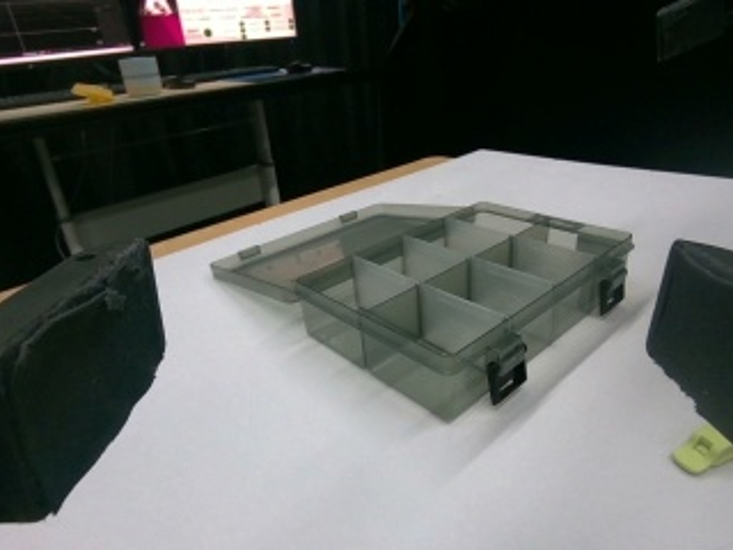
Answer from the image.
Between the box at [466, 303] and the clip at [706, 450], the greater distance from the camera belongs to the box.
